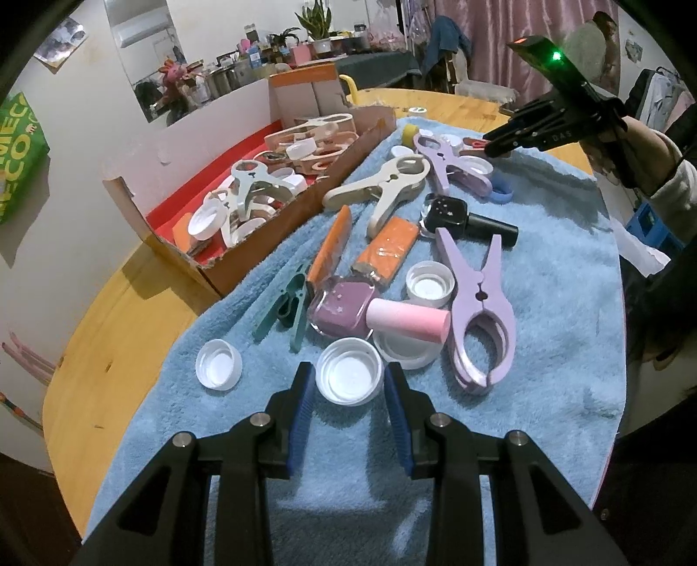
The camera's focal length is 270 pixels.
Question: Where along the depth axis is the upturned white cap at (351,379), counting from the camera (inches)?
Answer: 4.8 inches

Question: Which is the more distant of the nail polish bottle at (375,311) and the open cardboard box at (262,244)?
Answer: the open cardboard box

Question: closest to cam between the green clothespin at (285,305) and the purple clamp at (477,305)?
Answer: the purple clamp

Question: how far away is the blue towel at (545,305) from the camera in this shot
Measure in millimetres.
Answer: 145 millimetres

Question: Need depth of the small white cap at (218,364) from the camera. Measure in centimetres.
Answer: 15.4 centimetres

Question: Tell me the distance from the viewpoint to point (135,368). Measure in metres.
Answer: 0.173 metres

